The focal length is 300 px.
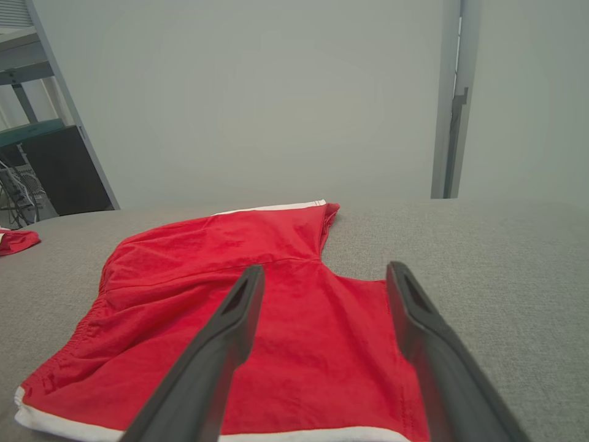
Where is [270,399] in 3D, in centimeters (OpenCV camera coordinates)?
(-1.7, 12.0, 19.6)

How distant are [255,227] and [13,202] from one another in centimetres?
171.6

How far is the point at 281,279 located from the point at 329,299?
60 mm

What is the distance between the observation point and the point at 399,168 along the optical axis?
29.86 inches

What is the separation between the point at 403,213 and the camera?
435 mm

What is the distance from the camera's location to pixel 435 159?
0.728 m

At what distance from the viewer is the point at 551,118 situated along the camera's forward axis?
62.7 centimetres

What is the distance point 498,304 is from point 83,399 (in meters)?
0.331

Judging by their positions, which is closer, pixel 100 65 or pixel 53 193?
pixel 100 65

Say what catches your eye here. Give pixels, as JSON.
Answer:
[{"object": "shorts", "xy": [224, 288]}]

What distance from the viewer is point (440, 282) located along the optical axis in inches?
10.94

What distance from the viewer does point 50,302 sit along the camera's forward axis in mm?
345

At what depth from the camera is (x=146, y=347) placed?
250 millimetres

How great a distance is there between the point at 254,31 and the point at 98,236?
1.763 ft

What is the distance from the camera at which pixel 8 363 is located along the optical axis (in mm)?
278

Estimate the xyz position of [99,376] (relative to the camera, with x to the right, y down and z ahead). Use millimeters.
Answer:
(-147, 117, 229)

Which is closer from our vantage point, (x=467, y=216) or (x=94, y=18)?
(x=467, y=216)

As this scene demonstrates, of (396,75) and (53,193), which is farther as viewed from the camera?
(53,193)
